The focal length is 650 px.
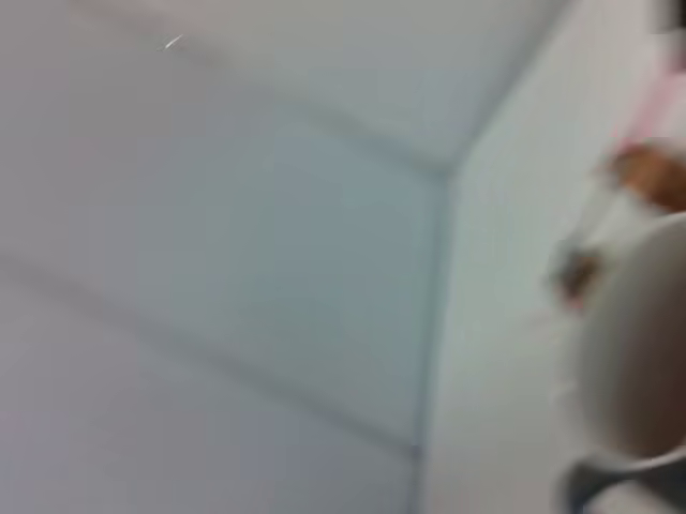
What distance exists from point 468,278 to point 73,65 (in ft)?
1.73

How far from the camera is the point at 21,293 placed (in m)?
0.53

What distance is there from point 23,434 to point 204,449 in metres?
0.13

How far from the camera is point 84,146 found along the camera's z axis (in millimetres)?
686

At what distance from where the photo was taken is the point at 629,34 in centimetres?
51.9

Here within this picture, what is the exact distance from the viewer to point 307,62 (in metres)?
0.89

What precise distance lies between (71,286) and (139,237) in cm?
9.2

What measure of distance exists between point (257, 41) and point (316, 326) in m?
0.44

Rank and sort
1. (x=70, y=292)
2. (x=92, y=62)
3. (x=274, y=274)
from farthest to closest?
(x=92, y=62)
(x=274, y=274)
(x=70, y=292)

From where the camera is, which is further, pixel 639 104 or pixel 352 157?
pixel 352 157

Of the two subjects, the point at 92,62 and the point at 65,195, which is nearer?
the point at 65,195

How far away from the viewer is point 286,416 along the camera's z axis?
0.55m

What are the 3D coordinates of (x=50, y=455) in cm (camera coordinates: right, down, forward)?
(-19.3, 13.3, 44.7)

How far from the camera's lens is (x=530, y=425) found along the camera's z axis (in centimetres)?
42.8

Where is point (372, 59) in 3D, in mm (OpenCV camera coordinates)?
(48, -265, 866)

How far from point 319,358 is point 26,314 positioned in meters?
0.25

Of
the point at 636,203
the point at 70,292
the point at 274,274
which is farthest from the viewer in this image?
the point at 274,274

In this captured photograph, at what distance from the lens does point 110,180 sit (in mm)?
665

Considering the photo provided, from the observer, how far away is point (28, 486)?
0.42m

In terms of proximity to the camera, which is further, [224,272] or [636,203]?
[224,272]

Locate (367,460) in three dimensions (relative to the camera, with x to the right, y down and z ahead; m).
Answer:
(0.026, 0.170, 0.552)

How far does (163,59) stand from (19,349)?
20.38 inches

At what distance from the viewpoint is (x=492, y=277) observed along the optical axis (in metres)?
0.59
